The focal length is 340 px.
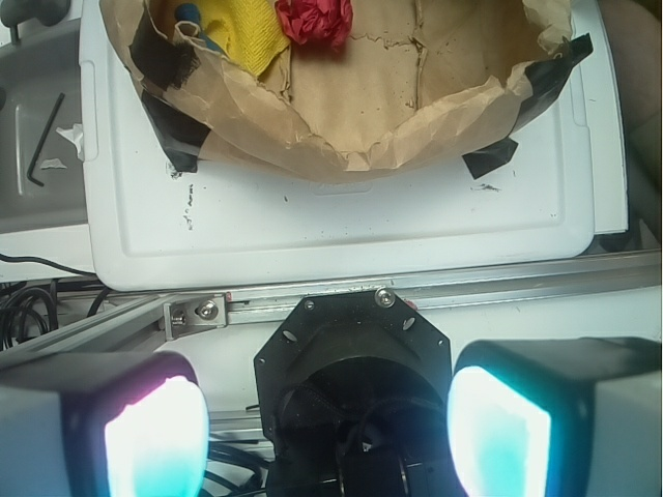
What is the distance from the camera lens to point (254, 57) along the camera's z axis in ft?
0.736

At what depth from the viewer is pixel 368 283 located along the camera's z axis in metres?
0.250

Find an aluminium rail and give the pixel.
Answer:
(496, 282)

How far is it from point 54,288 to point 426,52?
0.334 meters

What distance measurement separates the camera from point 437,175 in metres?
0.249

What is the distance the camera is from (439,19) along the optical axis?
233 millimetres

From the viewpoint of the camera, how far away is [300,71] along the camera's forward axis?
0.238m

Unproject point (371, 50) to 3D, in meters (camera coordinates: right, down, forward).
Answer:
(0.041, -0.146, 0.240)

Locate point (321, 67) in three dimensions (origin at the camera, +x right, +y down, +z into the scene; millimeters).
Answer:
(5, -132, 239)

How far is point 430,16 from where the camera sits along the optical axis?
23.4cm

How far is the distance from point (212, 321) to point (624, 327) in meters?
0.321

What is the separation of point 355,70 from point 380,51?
24mm

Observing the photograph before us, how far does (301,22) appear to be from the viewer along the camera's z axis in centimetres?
21.7

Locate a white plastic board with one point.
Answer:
(342,224)

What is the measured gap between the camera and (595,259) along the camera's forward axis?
249 mm

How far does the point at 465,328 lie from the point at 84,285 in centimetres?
29.5
